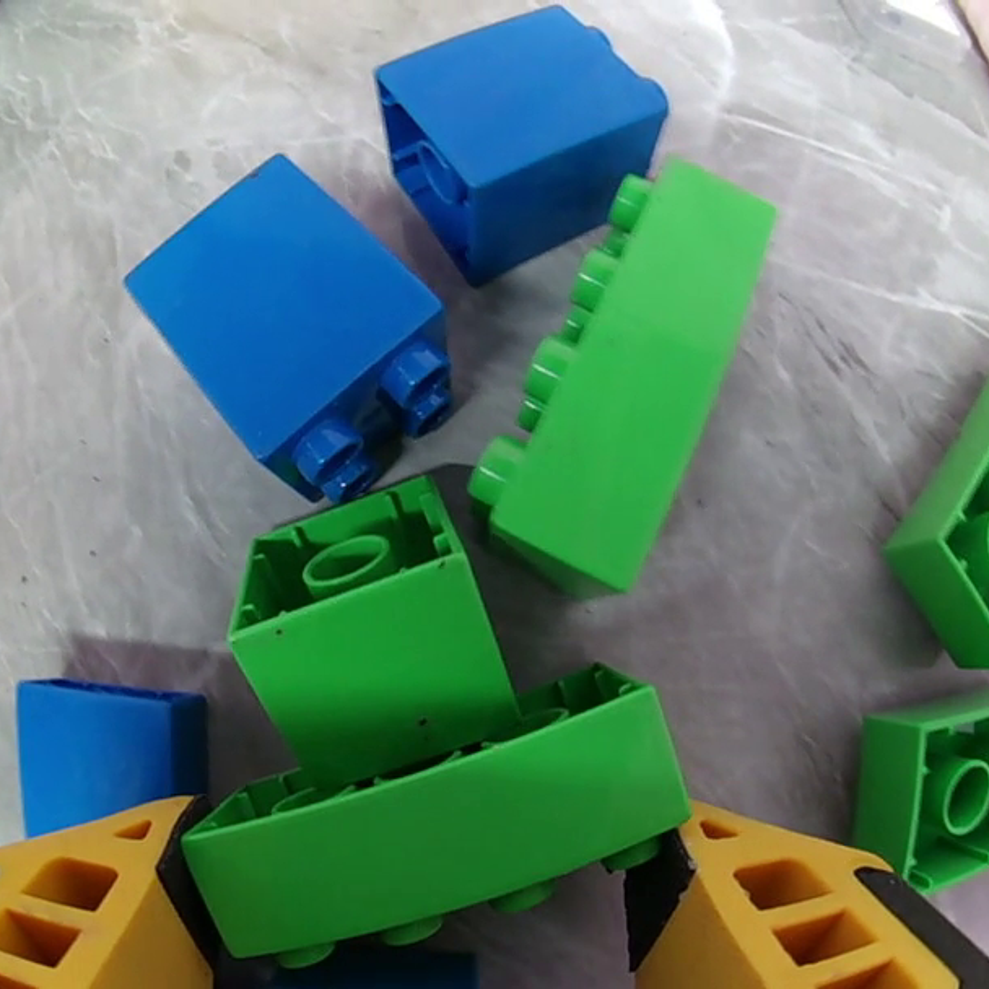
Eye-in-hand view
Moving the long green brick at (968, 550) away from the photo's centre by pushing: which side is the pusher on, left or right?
Left.

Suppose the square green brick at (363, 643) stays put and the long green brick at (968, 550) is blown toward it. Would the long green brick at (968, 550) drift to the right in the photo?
No.

